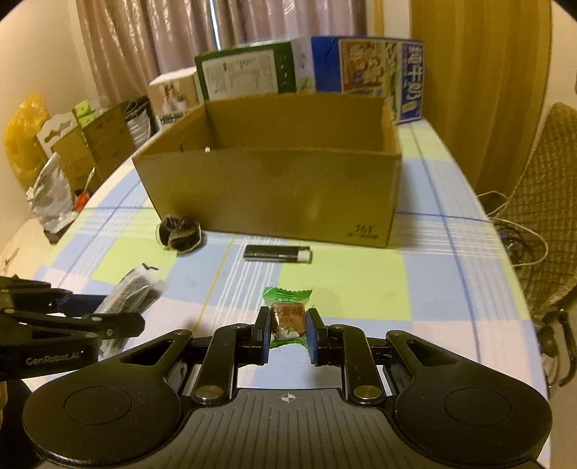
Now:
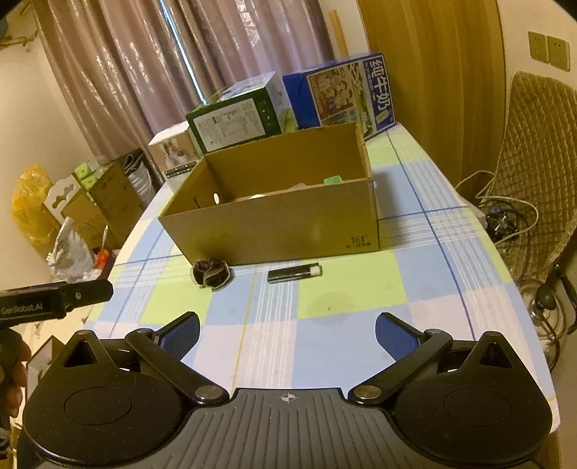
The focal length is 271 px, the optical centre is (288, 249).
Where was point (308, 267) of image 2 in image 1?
[297, 250]
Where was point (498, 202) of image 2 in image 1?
[507, 227]
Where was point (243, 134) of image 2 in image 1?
[253, 88]
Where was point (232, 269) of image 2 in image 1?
[205, 234]
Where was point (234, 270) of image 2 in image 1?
[207, 236]
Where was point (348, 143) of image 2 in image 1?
[371, 120]
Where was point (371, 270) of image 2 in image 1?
[372, 270]
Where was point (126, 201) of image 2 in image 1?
[118, 146]
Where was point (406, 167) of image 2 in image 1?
[428, 164]
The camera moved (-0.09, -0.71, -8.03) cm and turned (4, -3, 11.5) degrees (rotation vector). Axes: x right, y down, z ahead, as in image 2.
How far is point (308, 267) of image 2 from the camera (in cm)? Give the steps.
Match in image 1: (297, 250)
Lens distortion: small
Corrected for the turn = (297, 250) rotated by (-4, 3, -11.5) degrees = (313, 266)
Parallax in x = 313 - 308 = 5 px, too small to triangulate
Depth by eye ≈ 40.6 cm
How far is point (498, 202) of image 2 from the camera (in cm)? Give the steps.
Match in image 1: (507, 227)
Lens distortion: too large to triangulate
Depth by eye ≈ 73.9 cm
